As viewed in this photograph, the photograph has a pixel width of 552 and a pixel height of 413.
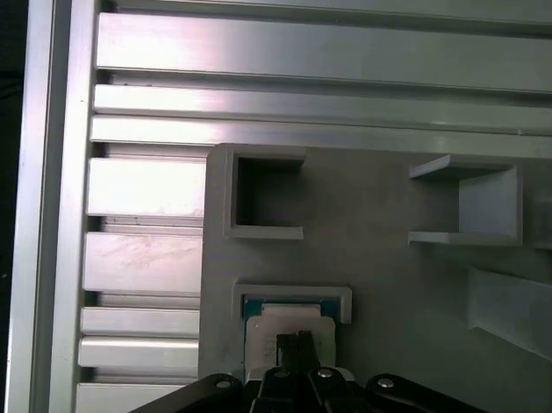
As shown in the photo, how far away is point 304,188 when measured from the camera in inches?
7.21

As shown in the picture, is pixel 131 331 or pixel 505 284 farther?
pixel 131 331

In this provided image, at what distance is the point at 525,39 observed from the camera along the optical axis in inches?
7.81

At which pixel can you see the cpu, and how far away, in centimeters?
[262,337], 16.2 centimeters

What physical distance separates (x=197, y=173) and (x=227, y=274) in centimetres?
5.6

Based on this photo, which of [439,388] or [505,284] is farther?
[439,388]

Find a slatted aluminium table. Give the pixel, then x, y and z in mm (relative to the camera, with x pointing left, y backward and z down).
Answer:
(259, 66), at (9, -191, -77)

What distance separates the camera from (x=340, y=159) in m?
0.185

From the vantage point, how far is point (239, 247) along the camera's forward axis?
180 mm

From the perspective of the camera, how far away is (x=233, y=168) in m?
0.144

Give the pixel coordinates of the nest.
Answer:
[295, 295]

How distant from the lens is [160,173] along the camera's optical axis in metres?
0.187

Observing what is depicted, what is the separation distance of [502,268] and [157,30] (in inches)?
8.97

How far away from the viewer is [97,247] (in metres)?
0.185

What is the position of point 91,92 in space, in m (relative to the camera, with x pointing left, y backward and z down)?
(0.100, -0.188, -0.062)

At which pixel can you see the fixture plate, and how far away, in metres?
[373, 286], 0.182 metres

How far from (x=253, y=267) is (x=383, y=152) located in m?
0.092

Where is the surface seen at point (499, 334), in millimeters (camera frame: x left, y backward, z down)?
(-106, -163, 61)

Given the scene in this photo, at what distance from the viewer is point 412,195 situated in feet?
0.608

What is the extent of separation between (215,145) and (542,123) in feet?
0.607
